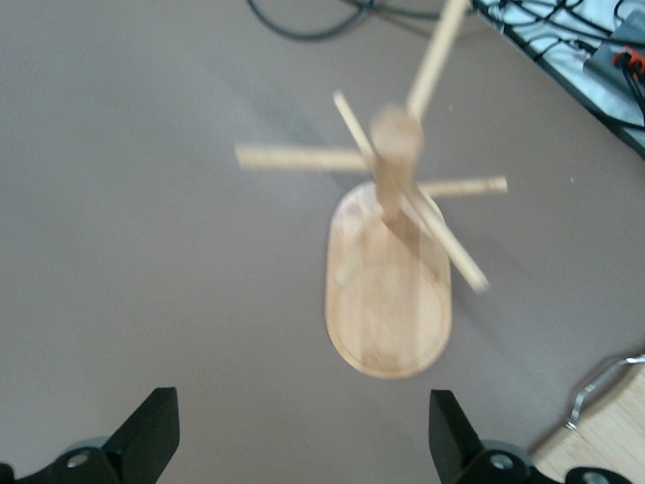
**Give a pixel on the mug tree, and its distance along the optical axis in centimeters.**
<391, 271>, 47.9 centimeters

